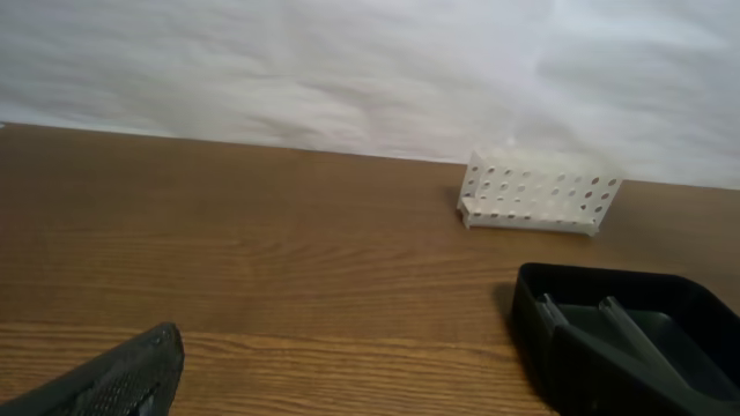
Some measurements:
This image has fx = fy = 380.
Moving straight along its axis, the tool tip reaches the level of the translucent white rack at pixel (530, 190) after 0.355 metres.
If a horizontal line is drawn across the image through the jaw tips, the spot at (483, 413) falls below it.
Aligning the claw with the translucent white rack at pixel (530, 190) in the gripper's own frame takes 0.194 metres to the right and 0.107 metres down.
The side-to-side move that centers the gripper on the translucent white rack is 0.194 metres to the right.
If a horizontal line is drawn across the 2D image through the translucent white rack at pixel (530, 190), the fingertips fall below it.
